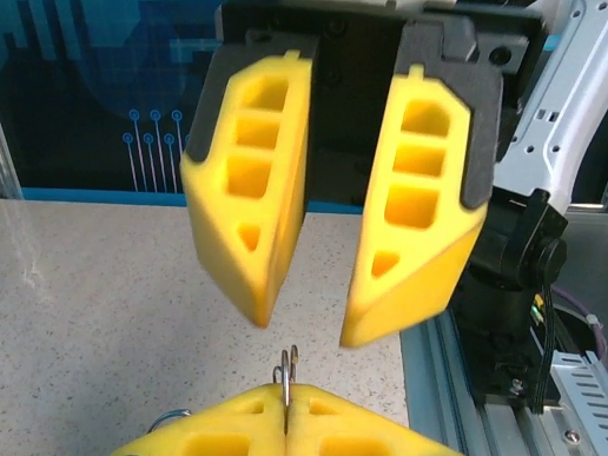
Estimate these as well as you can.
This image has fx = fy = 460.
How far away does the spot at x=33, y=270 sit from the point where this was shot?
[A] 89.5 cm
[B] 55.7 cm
[B]
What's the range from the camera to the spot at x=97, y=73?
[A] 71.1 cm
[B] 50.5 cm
[A]
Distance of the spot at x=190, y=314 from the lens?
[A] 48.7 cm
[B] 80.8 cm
[A]
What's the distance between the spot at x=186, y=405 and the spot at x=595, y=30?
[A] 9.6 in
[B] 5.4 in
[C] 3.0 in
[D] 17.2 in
[D]
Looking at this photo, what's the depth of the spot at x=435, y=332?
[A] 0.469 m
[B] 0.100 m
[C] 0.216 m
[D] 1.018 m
[A]
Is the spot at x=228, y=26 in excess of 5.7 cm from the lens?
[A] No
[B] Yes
[B]
